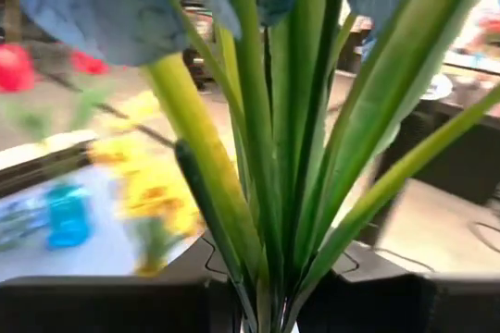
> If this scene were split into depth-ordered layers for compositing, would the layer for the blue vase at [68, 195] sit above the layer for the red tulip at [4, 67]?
no
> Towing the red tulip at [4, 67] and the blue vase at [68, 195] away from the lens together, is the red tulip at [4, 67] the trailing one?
yes
